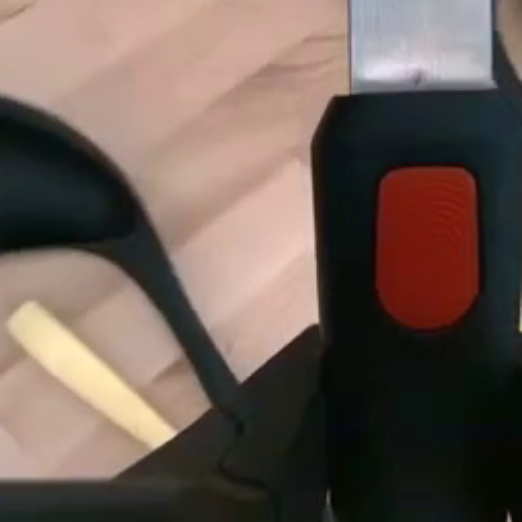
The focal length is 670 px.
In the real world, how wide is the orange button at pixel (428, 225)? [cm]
1.2 cm

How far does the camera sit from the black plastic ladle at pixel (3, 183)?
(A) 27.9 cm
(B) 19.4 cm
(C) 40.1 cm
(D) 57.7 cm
(A) 27.9 cm

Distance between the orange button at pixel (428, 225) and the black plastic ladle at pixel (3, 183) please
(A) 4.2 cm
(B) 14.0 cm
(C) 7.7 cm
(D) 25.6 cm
(D) 25.6 cm

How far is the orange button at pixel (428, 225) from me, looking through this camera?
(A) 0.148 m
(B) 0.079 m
(B) 0.079 m

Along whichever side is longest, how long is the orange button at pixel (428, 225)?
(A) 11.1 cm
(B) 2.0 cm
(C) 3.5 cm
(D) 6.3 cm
(B) 2.0 cm

